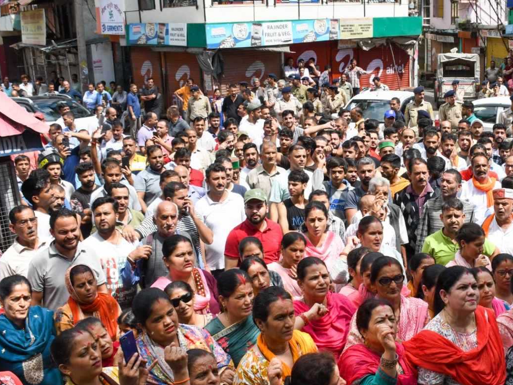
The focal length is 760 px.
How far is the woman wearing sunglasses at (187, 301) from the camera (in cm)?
472.7
